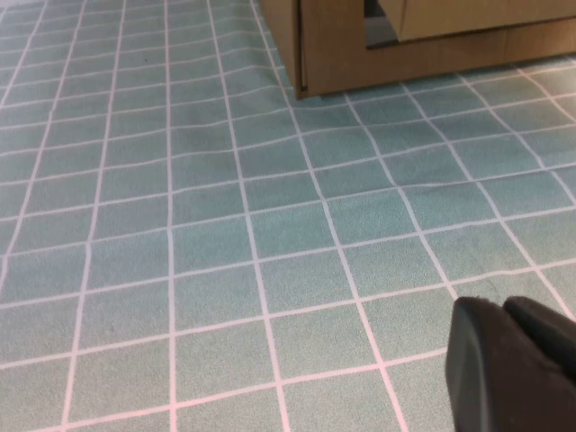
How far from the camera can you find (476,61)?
43.8 centimetres

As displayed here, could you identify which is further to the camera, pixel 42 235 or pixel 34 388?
pixel 42 235

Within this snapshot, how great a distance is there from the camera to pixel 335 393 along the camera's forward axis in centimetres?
24.4

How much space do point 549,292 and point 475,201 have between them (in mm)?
76

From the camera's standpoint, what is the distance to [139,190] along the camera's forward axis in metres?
0.370

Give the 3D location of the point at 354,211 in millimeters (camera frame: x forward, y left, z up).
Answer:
(334, -39, 6)

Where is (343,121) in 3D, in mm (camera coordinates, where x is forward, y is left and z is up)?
(411, -40, 75)

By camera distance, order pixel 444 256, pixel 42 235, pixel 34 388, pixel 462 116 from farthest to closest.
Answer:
pixel 462 116, pixel 42 235, pixel 444 256, pixel 34 388

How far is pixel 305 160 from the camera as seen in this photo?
37.8cm

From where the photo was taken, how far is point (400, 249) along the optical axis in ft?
1.007

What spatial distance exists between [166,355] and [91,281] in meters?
0.073

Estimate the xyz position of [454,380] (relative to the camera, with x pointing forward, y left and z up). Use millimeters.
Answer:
(111, -33, -32)

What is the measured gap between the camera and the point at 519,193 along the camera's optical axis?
0.334 m

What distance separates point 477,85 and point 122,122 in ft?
0.925

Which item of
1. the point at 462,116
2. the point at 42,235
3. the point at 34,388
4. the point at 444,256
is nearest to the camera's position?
the point at 34,388

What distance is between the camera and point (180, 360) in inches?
10.41

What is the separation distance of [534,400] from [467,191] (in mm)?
275

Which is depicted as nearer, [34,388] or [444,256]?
[34,388]

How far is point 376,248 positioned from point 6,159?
286 mm

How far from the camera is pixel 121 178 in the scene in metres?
0.381

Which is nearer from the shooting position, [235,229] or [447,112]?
[235,229]

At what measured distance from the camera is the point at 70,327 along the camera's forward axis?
286 millimetres

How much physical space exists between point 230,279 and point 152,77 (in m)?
0.267
